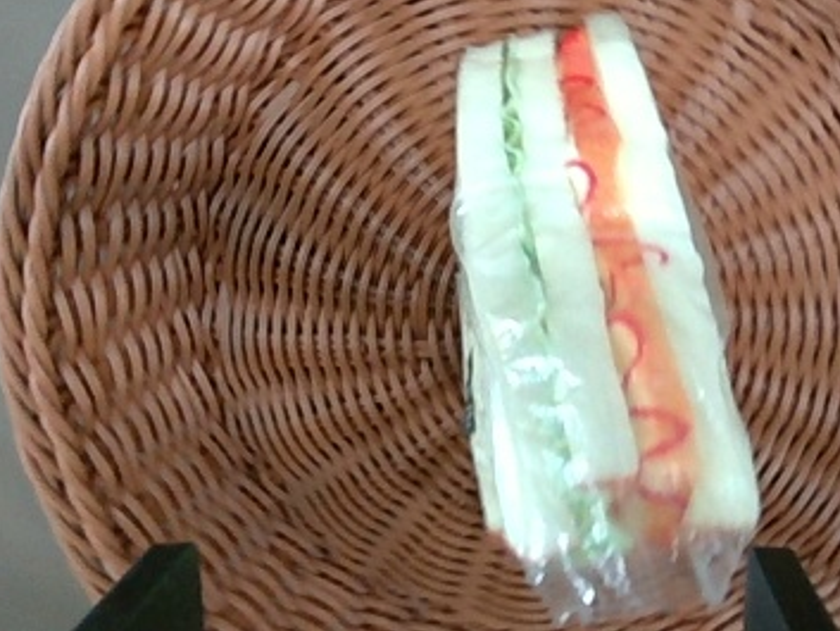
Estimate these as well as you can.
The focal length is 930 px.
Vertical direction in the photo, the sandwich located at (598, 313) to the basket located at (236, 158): up.
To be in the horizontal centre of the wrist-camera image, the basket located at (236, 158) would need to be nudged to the right.
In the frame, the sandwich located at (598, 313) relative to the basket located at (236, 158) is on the right.
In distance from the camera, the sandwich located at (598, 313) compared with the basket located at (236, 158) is closer.
